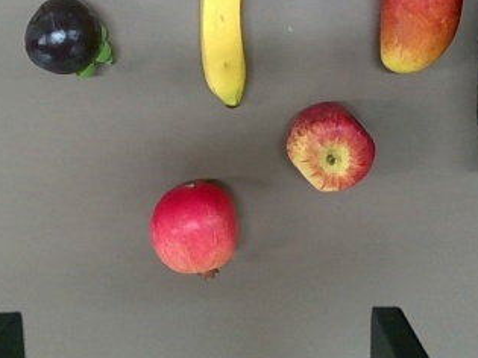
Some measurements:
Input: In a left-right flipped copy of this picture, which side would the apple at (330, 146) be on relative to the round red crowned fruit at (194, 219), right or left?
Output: left
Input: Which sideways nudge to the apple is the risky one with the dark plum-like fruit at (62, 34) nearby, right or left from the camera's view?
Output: left
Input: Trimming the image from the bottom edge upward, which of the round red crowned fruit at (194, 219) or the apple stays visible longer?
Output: the apple
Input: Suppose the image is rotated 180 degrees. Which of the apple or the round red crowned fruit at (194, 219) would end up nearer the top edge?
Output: the round red crowned fruit
